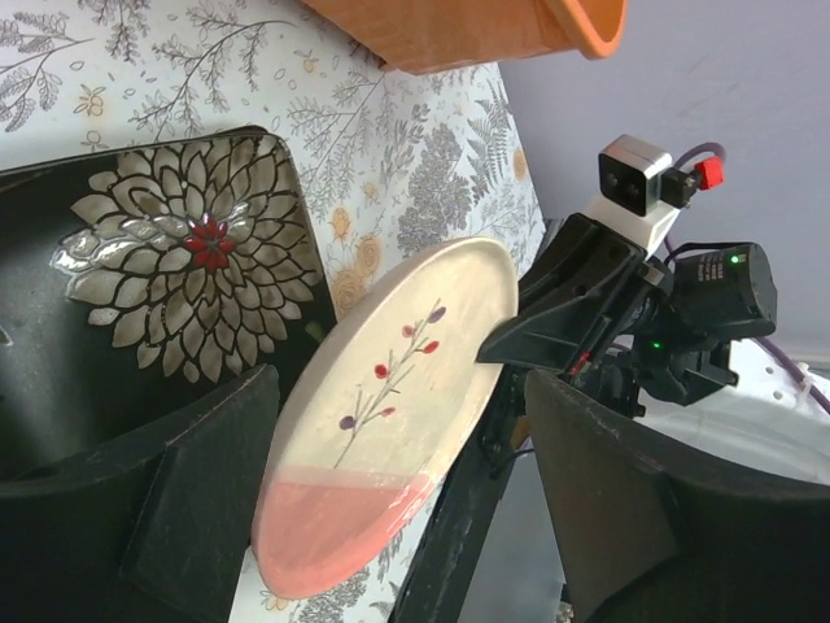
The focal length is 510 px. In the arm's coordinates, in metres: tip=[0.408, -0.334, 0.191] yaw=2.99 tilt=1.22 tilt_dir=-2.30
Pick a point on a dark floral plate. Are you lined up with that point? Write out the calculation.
Dark floral plate: at (162, 269)
Spot straight below the gripper: (136, 358)
Gap right in the image ≈ 0.011 m
Gap up in the image ≈ 0.042 m
Image right, in the arm's axes = (cos(yaw), sin(yaw)) = (cos(2.99), sin(2.99)) = (-0.989, 0.151)
Image up, in the arm's axes = (-sin(yaw), cos(yaw)) = (-0.151, -0.989)
Move = gap right × image right + gap up × image up = 0.011 × (-0.989, 0.151) + 0.042 × (-0.151, -0.989) = (-0.017, -0.040) m
Goal = tip + move = (0.408, -0.334) + (-0.017, -0.040) = (0.391, -0.374) m
Distance to move = √((-0.017)² + (-0.040)²) = 0.043 m
Lined up (within 0.02 m)? 0.043 ≥ 0.02, so no
